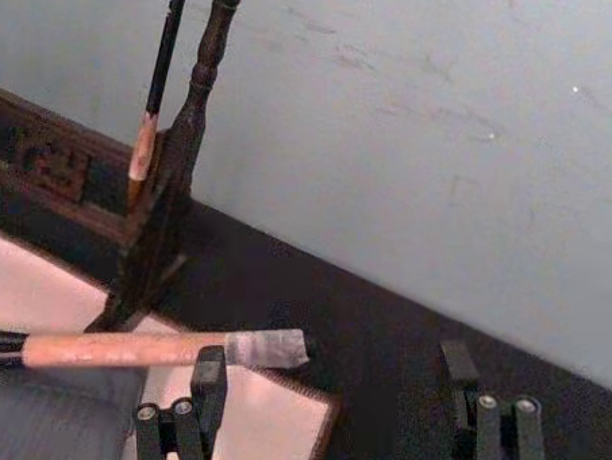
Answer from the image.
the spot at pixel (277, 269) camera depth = 43 cm.
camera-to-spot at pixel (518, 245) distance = 42 cm.
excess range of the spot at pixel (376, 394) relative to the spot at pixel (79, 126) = 5 cm.
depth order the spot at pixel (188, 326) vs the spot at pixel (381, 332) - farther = The spot at pixel (381, 332).
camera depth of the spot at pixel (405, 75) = 39 cm.
